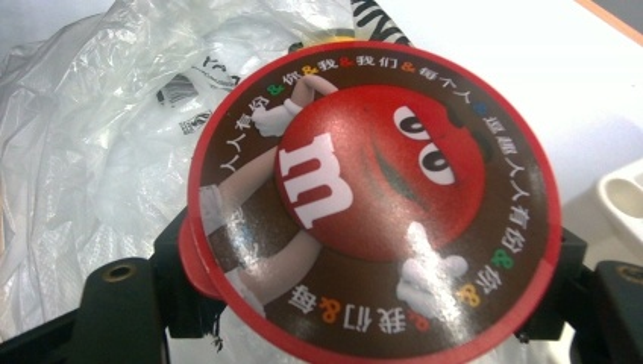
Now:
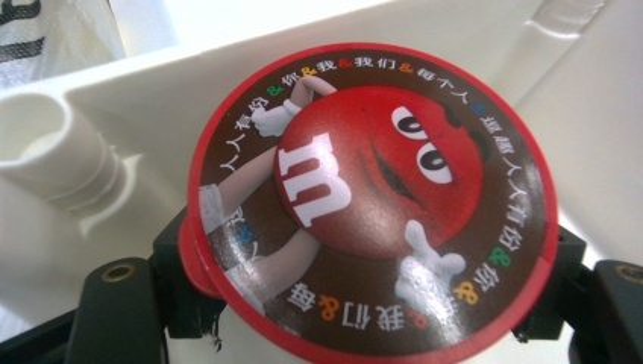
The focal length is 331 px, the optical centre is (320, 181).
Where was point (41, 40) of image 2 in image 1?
hidden
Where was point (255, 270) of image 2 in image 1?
moved
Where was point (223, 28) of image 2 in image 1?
hidden
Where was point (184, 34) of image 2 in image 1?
hidden
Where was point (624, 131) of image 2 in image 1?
out of view
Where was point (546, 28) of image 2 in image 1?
out of view
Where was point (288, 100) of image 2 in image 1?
moved
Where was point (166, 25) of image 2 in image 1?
hidden
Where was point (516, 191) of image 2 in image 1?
moved
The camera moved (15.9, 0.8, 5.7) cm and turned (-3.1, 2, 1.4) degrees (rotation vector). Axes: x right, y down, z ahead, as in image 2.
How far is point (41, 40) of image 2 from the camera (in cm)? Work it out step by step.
Same point in image 1: hidden, so can't triangulate
Depth by eye ~ 11.5 cm
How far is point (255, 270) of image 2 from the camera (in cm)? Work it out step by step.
Same point in image 1: it moved, so can't triangulate
Depth by eye ~ 4.8 cm
